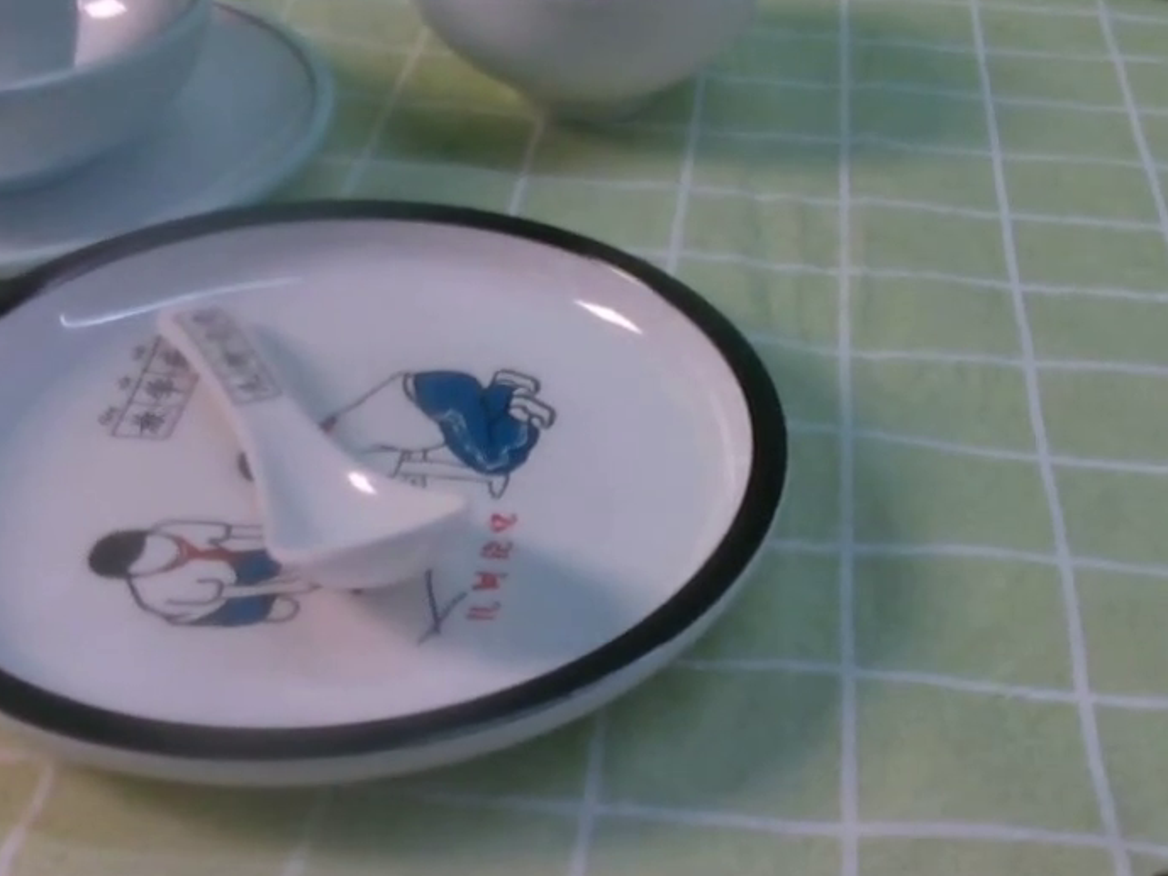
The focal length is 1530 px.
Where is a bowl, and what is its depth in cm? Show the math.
Location: (589, 22)
Edges: (434, 33), (741, 33)
Size in pixels = 741 - 434 = 307 px
Physical size ~ 9.0 cm
Depth = focal length * physical size / size in pixels = 1530 * 9.0 / 307 = 44.9 cm
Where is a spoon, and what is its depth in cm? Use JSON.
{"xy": [361, 526], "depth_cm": 30.1}
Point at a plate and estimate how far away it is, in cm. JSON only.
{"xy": [536, 382], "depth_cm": 36.2}
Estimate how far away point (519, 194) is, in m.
0.439
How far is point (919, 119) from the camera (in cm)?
48.8
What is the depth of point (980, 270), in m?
0.422
